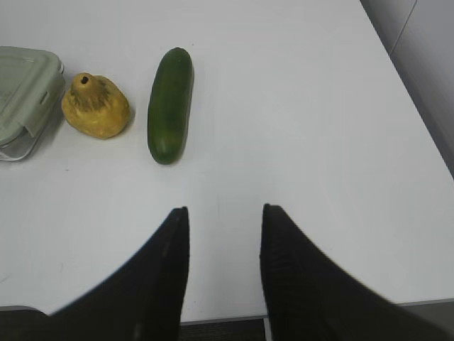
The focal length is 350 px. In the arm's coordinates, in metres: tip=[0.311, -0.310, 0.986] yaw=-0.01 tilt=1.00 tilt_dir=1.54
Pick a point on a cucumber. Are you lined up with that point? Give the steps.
Cucumber: at (171, 96)
Going straight down, the gripper lands at: (213, 322)
Error right in the image ≈ -0.051 m
Error up in the image ≈ 0.233 m
Image right, in the arm's axes = (cos(yaw), sin(yaw)) = (cos(-0.01), sin(-0.01)) = (1.000, -0.010)
Image up, in the arm's axes = (-sin(yaw), cos(yaw)) = (0.010, 1.000)
Move = error right * image right + error up * image up = -0.051 * (1.000, -0.010) + 0.233 * (0.010, 1.000) = (-0.049, 0.234) m
Goal = tip + move = (0.311, -0.310) + (-0.049, 0.234) = (0.262, -0.076) m
Distance to move = sqrt((-0.049)^2 + 0.234^2) = 0.239 m
Lined up (within 0.02 m)? 0.239 >= 0.02, so no
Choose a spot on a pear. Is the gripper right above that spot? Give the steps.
Pear: at (95, 106)
Going straight down, the gripper lands at: (213, 322)
Error right in the image ≈ -0.126 m
Error up in the image ≈ 0.200 m
Image right, in the arm's axes = (cos(yaw), sin(yaw)) = (cos(-0.01), sin(-0.01)) = (1.000, -0.010)
Image up, in the arm's axes = (-sin(yaw), cos(yaw)) = (0.010, 1.000)
Move = error right * image right + error up * image up = -0.126 * (1.000, -0.010) + 0.200 * (0.010, 1.000) = (-0.124, 0.201) m
Goal = tip + move = (0.311, -0.310) + (-0.124, 0.201) = (0.187, -0.109) m
Distance to move = sqrt((-0.124)^2 + 0.201^2) = 0.236 m
Lined up (within 0.02 m)? 0.236 >= 0.02, so no
